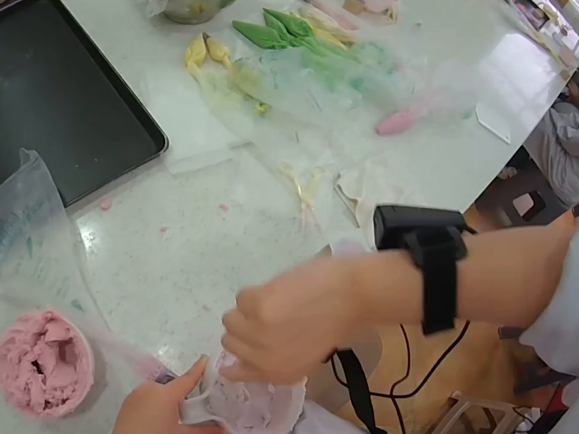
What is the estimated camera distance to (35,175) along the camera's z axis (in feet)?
1.246

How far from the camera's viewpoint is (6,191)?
1.094ft

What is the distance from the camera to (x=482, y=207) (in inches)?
74.71

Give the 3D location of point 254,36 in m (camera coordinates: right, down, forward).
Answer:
(-0.056, -0.353, 0.657)

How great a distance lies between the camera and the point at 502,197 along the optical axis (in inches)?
68.61

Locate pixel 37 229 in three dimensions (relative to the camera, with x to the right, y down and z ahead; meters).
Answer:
(-0.284, 0.007, 0.350)

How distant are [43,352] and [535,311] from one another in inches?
16.98

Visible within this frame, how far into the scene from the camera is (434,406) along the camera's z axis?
1.342 m

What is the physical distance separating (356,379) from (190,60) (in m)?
0.592

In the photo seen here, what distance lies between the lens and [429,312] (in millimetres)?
210

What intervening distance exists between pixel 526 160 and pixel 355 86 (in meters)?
1.441

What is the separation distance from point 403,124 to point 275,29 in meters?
0.312

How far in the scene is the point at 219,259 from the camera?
1.554 ft

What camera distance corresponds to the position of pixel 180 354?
40.8 cm

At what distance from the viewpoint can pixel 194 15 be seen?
0.630 meters

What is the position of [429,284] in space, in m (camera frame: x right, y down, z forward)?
(0.084, 0.037, 0.207)
